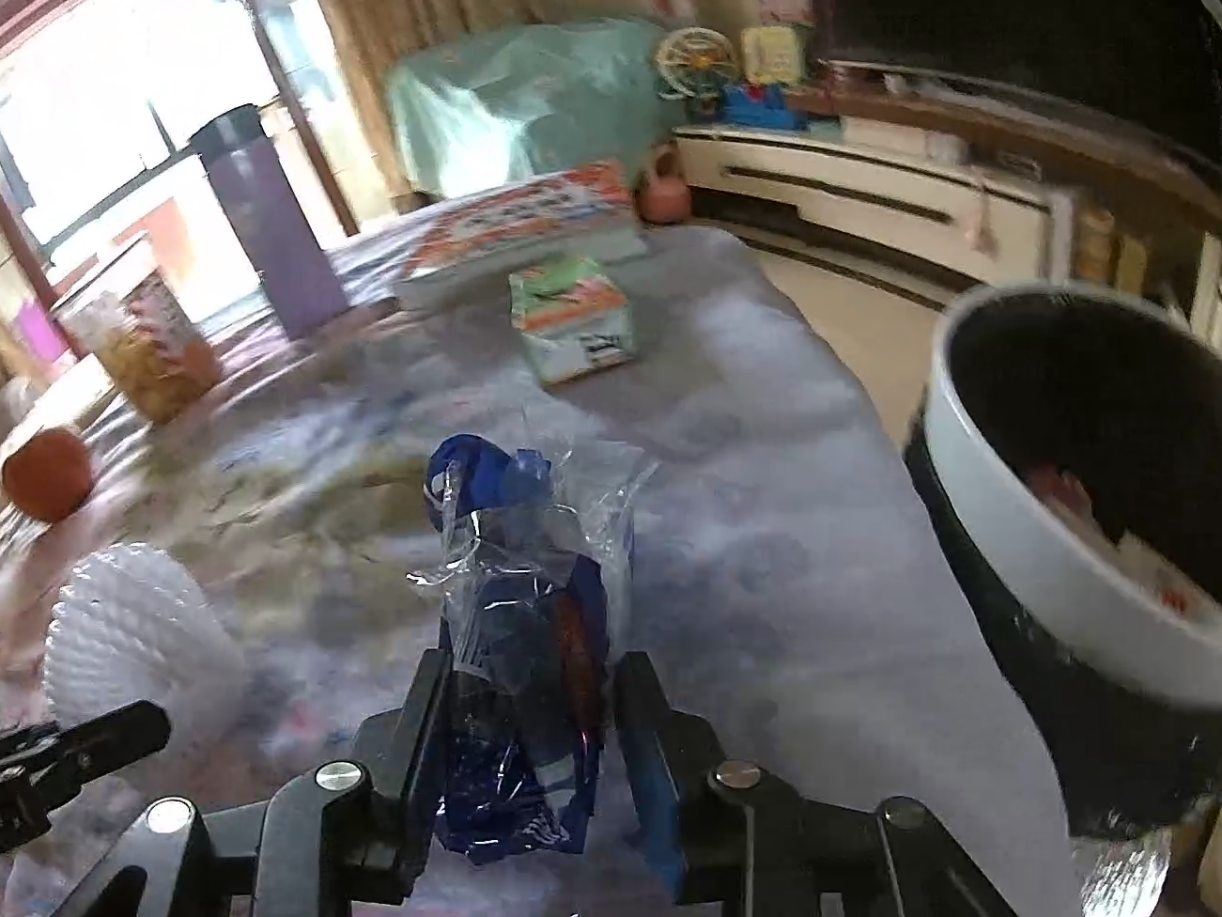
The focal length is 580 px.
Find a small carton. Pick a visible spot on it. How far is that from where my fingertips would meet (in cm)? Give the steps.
Where the fingertips would meet: pixel (529, 676), depth ≈ 12.9 cm
Small carton: pixel (573, 319), depth ≈ 22.8 cm
Ahead = object depth − fingertip depth = 22.8 − 12.9 = 9.9 cm
Right of the fingertips ≈ 1.9 cm
Down from the fingertips ≈ -11.7 cm
Distance = √(ahead² + right² + down²) = √(9.9² + 1.9² + (-11.7)²) = 15.4 cm
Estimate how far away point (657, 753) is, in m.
0.081
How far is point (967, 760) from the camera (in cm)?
9.1
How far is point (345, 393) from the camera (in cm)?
30.7
